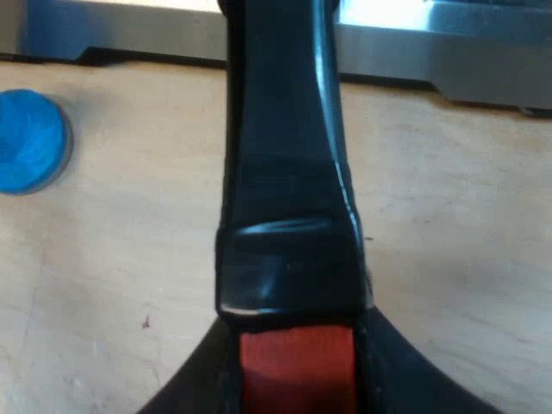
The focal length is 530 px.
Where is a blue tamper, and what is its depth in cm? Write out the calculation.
Pixel: (29, 141)
Edge pixels: (36, 91), (36, 191)
Apparent span = 191 − 91 = 100 px
Physical span ≈ 4.7 cm
Distance from the camera = focal length × physical span ÷ apparent span = 530 × 4.7 ÷ 100 = 24.9 cm
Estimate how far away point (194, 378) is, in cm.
8.0
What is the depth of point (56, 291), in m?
0.241
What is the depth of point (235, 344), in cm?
8.9
